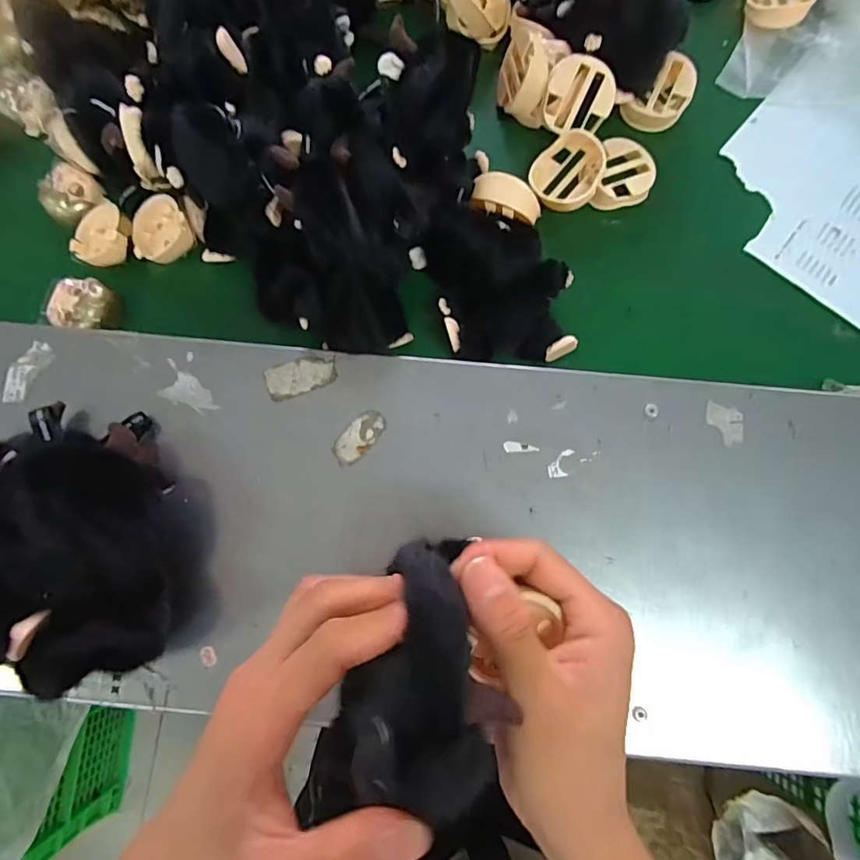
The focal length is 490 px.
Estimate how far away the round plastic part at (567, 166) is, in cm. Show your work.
Opposite edges: (568, 130), (568, 212)
Actual size ≈ 6.6 cm
Apparent size = 212 - 130 = 82 px
Distance from the camera = focal length × actual size / apparent size = 490 × 6.6 / 82 = 39.4 cm
